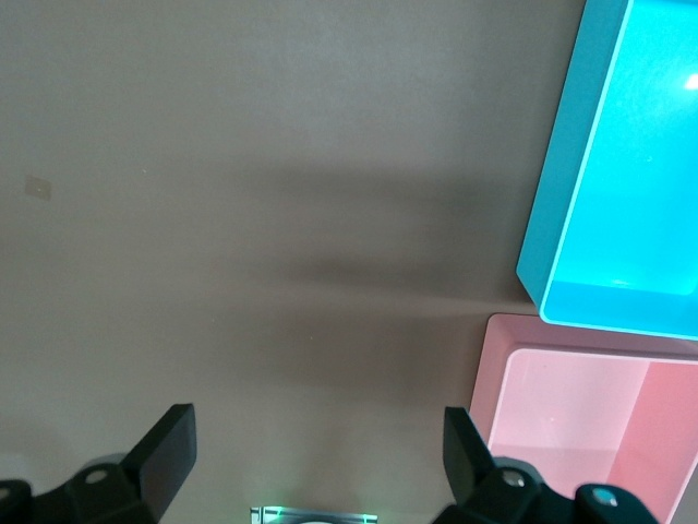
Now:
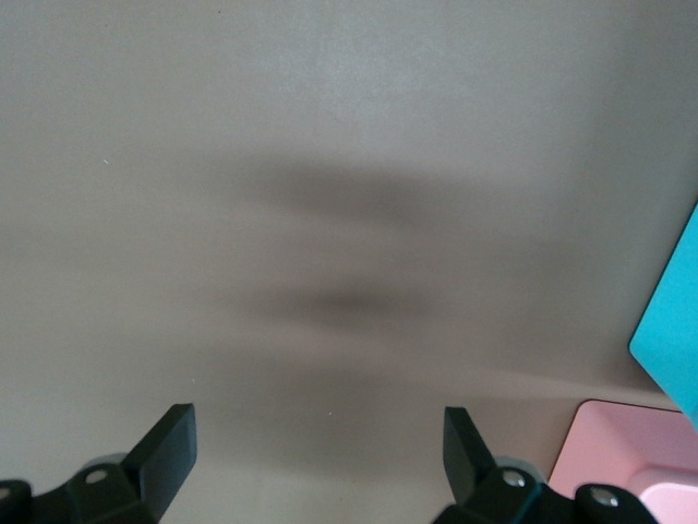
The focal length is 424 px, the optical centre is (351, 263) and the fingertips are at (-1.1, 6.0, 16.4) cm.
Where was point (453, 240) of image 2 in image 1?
[383, 209]
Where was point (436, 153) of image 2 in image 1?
[363, 147]
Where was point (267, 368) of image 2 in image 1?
[266, 311]
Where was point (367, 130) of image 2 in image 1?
[314, 135]
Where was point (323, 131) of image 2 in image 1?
[285, 139]
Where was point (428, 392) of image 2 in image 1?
[383, 318]
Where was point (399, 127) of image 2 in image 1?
[335, 131]
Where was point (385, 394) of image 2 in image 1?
[352, 322]
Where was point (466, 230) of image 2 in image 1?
[391, 202]
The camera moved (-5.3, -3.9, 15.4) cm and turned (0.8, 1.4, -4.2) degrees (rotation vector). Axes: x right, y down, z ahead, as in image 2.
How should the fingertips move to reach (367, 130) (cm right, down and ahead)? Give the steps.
Same point in image 1: (314, 135)
Lens distortion: small
Corrected for the turn = (314, 135) rotated by (-0.8, -1.4, 4.2) degrees = (313, 138)
Disparity in x = 313 − 367 = -54 px
Pixels from centre = 313 − 351 = -38 px
Depth = (focal length × move right − pixels from centre × move ahead) / disparity = (424 × (-5.3) − (-38) × 15.4) / (-54) = (-2247.2 − (-585.2)) / (-54) = -1662 / (-54) = 30.8 cm
Right of the camera = (x − centre x) × depth / focal length = (367 − 351) × 30.8 / 424 = 1.2 cm
Down from the camera = (y − centre y) × depth / focal length = (130 − 263) × 30.8 / 424 = -9.7 cm
Offset = (right, down, depth) − fingertips = (1.2, -9.7, 30.8) − (-1.1, 6.0, 16.4) = (2.3, -15.7, 14.4) cm
Would the fingertips close on that exact spot? no
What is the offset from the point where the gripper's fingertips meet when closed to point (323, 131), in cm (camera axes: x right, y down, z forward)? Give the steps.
Same point in image 1: (285, 139)
Lens distortion: small
Corrected for the turn = (285, 139) rotated by (-0.8, -1.4, 4.2) degrees = (284, 140)
Disparity in x = 284 − 323 = -39 px
Pixels from centre = 284 − 351 = -67 px
Depth = (focal length × move right − pixels from centre × move ahead) / disparity = (424 × (-5.3) − (-67) × 15.4) / (-39) = (-2247.2 − (-1031.8)) / (-39) = -1215.4 / (-39) = 31.2 cm
Right of the camera = (x − centre x) × depth / focal length = (323 − 351) × 31.2 / 424 = -2.1 cm
Down from the camera = (y − centre y) × depth / focal length = (131 − 263) × 31.2 / 424 = -9.7 cm
Offset = (right, down, depth) − fingertips = (-2.1, -9.7, 31.2) − (-1.1, 6.0, 16.4) = (-1.0, -15.7, 14.8) cm
Would the fingertips close on that exact spot? no
